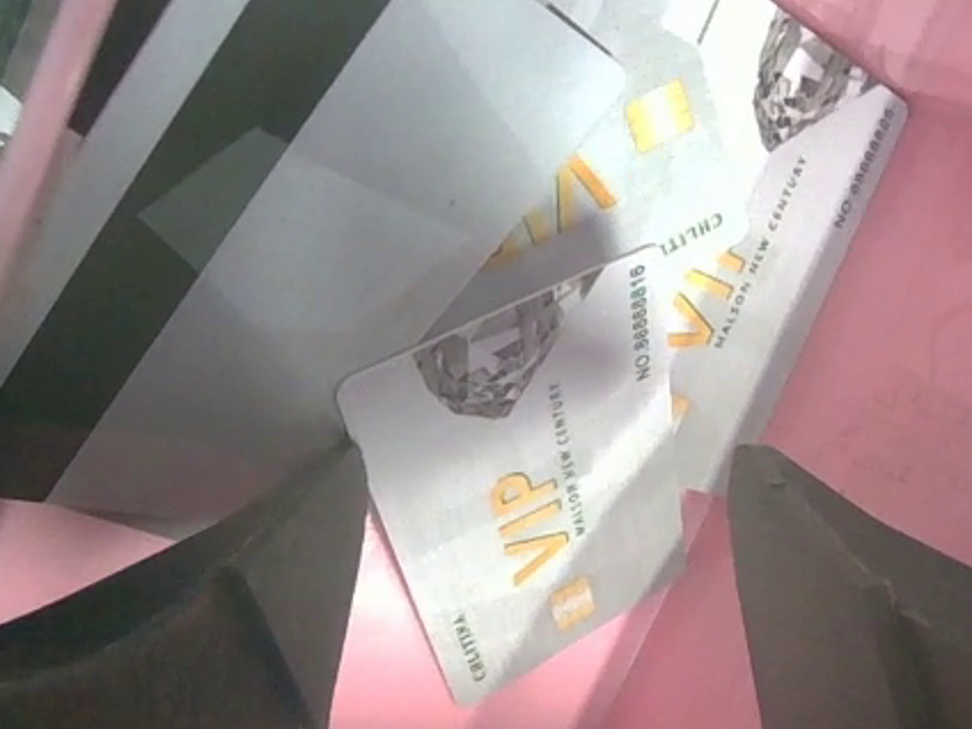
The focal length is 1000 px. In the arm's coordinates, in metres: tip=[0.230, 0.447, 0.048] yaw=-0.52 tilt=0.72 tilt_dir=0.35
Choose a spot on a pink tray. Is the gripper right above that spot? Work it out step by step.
Pink tray: pixel (959, 349)
Going straight down, the gripper lands at: (471, 425)
Error right in the image ≈ 0.076 m
Error up in the image ≈ 0.009 m
Image right, in the arm's axes = (cos(yaw), sin(yaw)) = (cos(-0.52), sin(-0.52)) = (0.868, -0.497)
Image up, in the arm's axes = (-sin(yaw), cos(yaw)) = (0.497, 0.868)
Move = error right × image right + error up × image up = 0.076 × (0.868, -0.497) + 0.009 × (0.497, 0.868) = (0.070, -0.030) m
Goal = tip + move = (0.230, 0.447) + (0.070, -0.030) = (0.300, 0.417) m
Distance to move = √(0.070² + (-0.030)²) = 0.076 m
Lined up (within 0.02 m)? 0.076 ≥ 0.02, so no
